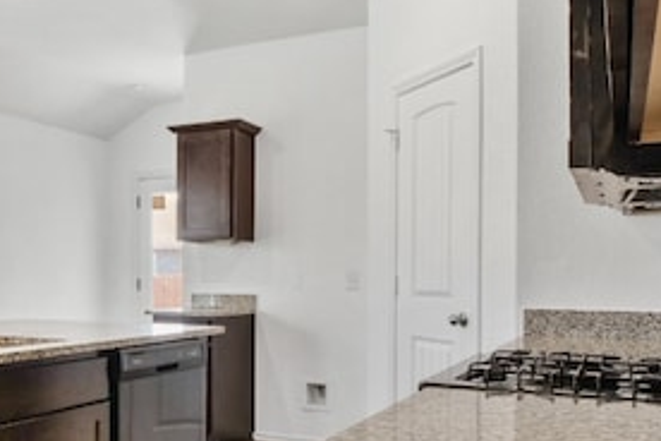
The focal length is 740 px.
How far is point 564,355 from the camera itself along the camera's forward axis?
207 cm

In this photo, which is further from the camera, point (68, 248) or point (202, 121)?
point (68, 248)

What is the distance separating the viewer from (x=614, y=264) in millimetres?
2834

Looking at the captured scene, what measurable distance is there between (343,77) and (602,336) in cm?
276

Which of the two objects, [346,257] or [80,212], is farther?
[80,212]

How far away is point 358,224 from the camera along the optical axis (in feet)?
16.0

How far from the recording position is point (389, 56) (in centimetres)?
406

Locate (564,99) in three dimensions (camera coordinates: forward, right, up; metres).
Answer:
(2.97, 0.83, 0.44)

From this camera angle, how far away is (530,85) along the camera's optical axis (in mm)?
3014

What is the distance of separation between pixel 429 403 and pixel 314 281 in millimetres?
3606

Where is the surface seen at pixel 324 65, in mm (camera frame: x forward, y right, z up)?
(5055, -71, 1015)

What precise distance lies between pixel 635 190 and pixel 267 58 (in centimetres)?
357

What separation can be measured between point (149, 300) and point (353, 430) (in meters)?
5.80

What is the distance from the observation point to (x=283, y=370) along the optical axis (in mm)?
4963

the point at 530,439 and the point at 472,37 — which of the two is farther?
the point at 472,37

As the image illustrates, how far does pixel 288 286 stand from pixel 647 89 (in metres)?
3.98

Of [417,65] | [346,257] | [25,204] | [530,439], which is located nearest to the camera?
[530,439]

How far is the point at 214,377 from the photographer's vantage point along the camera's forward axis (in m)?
4.69

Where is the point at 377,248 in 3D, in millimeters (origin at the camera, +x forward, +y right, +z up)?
(3972, 221, -151)

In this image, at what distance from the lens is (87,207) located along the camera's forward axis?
6.77m

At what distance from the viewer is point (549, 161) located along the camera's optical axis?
297 cm

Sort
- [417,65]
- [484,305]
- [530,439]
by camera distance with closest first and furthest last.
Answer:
[530,439]
[484,305]
[417,65]

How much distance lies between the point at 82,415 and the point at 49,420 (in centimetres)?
18
